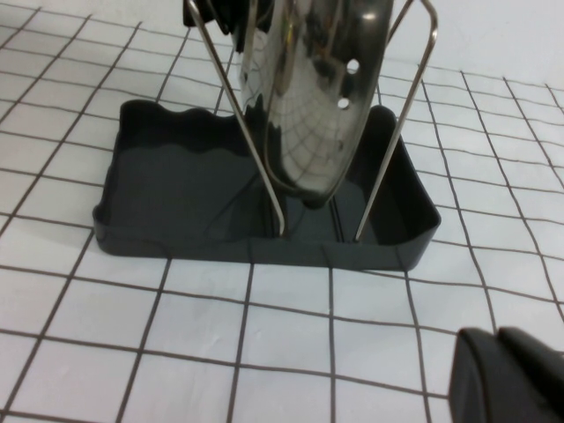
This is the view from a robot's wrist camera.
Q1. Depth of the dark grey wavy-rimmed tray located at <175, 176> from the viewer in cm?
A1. 38.3

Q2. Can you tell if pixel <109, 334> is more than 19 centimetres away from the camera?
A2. yes

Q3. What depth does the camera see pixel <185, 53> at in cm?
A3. 51.3

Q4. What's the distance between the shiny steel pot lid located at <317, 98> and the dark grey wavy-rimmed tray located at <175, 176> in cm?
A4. 18.8

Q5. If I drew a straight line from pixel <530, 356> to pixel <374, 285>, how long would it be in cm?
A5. 24.1

